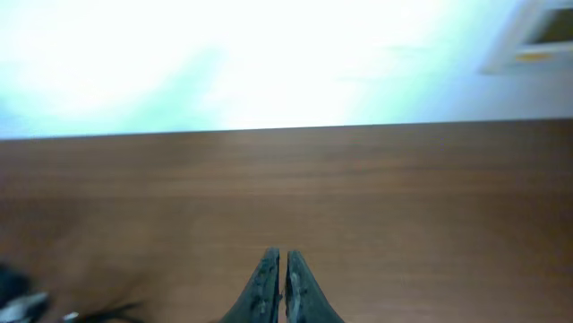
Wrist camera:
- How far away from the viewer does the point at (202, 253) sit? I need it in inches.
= 19.6
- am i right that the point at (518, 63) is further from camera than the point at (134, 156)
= no
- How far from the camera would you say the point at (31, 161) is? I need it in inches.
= 25.2
